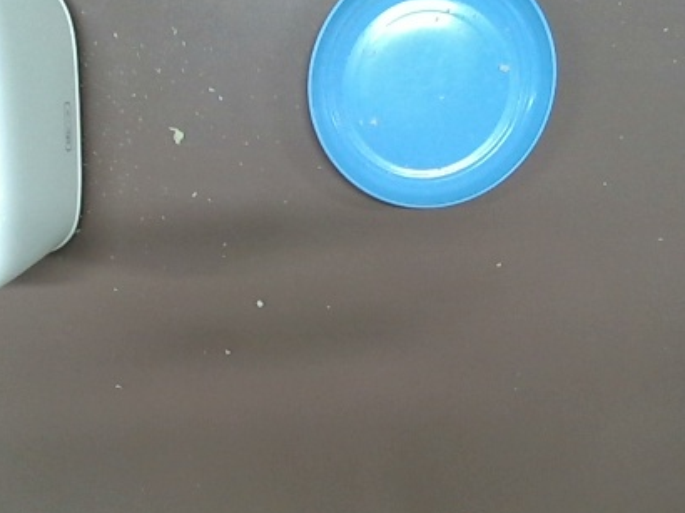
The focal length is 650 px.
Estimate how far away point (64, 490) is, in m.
0.673
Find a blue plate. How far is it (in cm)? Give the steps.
Location: (430, 89)
Endpoints: (309, 79), (555, 79)
Size in pixels = 555 − 309 = 246 px
Actual size ≈ 19.7 cm
Depth = focal length × actual size ÷ size in pixels = 650 × 19.7 ÷ 246 = 52.1 cm
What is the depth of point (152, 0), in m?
0.518
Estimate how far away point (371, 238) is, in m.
0.584
